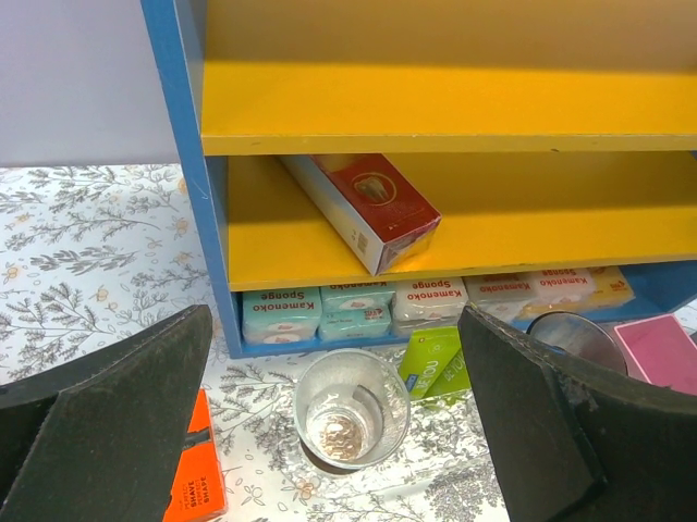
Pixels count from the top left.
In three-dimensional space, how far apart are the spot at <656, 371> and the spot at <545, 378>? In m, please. Around 0.464m.
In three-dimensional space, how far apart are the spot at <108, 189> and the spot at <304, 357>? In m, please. Around 0.323m.
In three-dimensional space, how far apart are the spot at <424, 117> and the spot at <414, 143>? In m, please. Around 0.016m.
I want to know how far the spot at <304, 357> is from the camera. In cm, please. Around 43.0cm.
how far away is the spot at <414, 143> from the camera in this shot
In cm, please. Around 21.8cm.
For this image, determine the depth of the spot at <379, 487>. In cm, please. Around 36.9cm.
